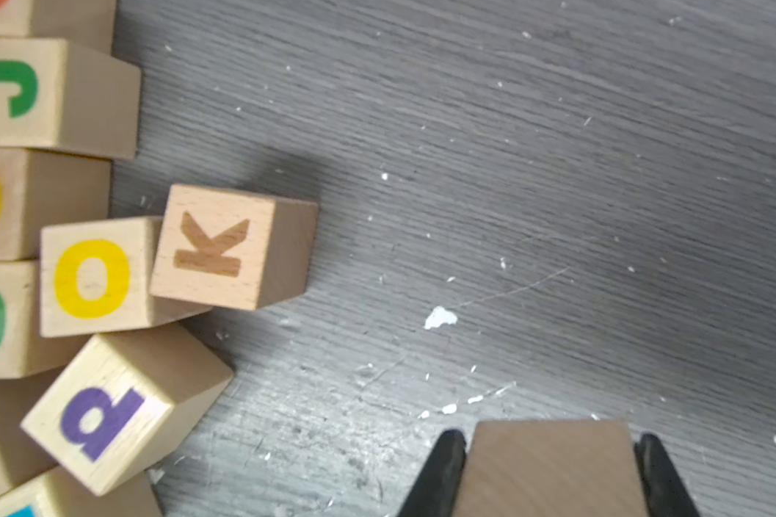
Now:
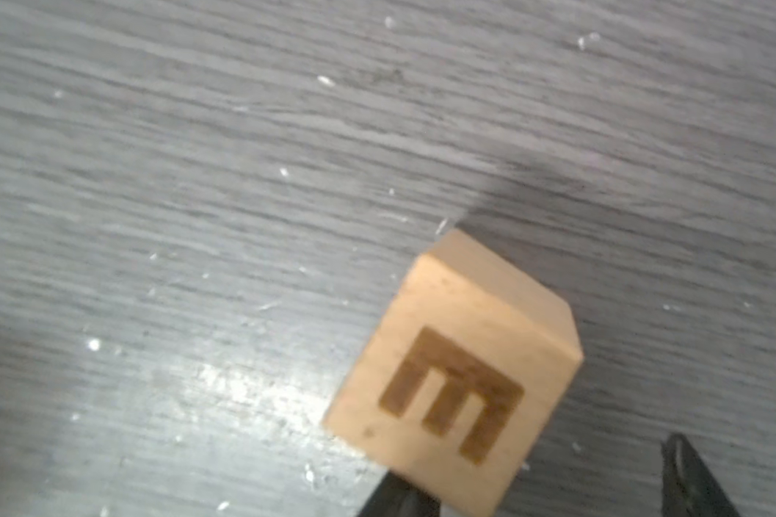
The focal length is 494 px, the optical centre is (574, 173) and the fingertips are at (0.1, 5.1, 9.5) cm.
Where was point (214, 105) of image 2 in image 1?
[464, 44]
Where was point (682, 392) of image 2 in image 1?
[727, 230]
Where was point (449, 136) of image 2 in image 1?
[594, 69]
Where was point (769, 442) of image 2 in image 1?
out of view
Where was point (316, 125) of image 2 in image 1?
[519, 59]
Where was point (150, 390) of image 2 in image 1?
[414, 205]
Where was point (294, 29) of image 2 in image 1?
[510, 5]
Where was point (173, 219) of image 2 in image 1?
[436, 106]
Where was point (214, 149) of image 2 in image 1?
[462, 69]
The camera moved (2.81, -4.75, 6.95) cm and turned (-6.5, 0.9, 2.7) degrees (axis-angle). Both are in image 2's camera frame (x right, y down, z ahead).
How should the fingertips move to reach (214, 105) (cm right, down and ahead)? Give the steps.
In image 1: (464, 44)
Lens distortion: small
With the camera's turn undone = (464, 44) rotated by (6.5, -0.9, -2.7) degrees = (444, -13)
Parallax in x = 444 - 214 = 230 px
Pixels from centre = 444 - 574 = -130 px
Depth = (focal length * move right - pixels from centre * move ahead) / parallax = (494 * 2.81 - (-130) * 6.95) / 230 = (1388.14 - (-903.5)) / 230 = 2291.64 / 230 = 10.0 cm
Right of the camera = (x - centre x) * depth / focal length = (214 - 574) * 10.0 / 494 = -7.3 cm
Down from the camera = (y - centre y) * depth / focal length = (105 - 173) * 10.0 / 494 = -1.4 cm
Offset = (right, down, depth) - fingertips = (-7.3, -1.4, 10.0) - (0.1, 5.1, 9.5) = (-7.4, -6.5, 0.5) cm
Would closing now pinch that exact spot? no
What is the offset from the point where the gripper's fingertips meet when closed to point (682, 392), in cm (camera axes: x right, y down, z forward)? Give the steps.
In image 1: (727, 230)
Lens distortion: small
With the camera's turn undone = (727, 230) rotated by (6.5, -0.9, -2.7) degrees = (719, 167)
Parallax in y = 167 - 392 = -225 px
Pixels from centre = 167 - 173 = -6 px
Depth = (focal length * move down - pixels from centre * move ahead) / parallax = (494 * (-4.75) - (-6) * 6.95) / (-225) = (-2346.5 - (-41.7)) / (-225) = -2304.8 / (-225) = 10.2 cm
Right of the camera ≈ 2.3 cm
Down from the camera ≈ 4.3 cm
Offset = (right, down, depth) - fingertips = (2.3, 4.3, 10.2) - (0.1, 5.1, 9.5) = (2.2, -0.8, 0.7) cm
Would closing now pinch that exact spot? maybe
